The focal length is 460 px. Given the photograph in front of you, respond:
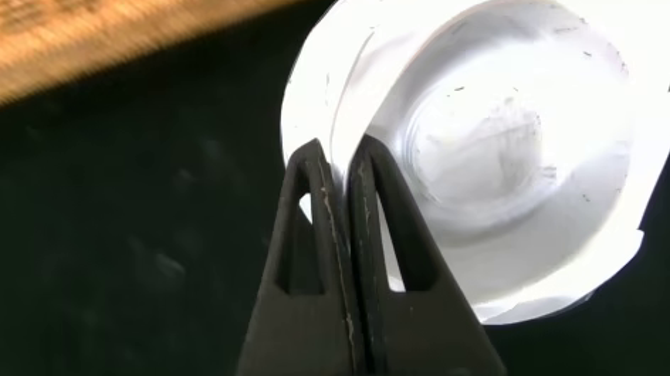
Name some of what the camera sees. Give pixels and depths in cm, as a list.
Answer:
- white ridged tub [520, 155]: 15.1 cm

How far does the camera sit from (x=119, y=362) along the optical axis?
25.4 cm

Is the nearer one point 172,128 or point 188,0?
point 188,0

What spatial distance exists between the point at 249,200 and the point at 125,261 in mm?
76

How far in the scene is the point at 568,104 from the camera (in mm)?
144

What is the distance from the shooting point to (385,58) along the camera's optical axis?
0.377 ft

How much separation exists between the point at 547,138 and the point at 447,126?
0.03 m

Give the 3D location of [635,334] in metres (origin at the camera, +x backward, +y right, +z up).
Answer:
(-0.297, 0.182, -0.089)

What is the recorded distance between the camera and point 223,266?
0.26 meters

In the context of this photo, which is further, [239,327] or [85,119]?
[239,327]

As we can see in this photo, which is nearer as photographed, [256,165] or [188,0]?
[188,0]

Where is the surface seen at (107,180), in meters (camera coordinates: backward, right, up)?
(-0.239, -0.124, 0.004)

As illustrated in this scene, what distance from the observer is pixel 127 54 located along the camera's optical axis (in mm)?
229

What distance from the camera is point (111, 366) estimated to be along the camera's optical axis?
253 millimetres

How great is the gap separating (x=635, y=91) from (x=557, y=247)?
5.0 cm

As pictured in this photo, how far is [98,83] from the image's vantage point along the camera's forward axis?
0.759 feet

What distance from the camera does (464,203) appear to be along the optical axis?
0.500ft
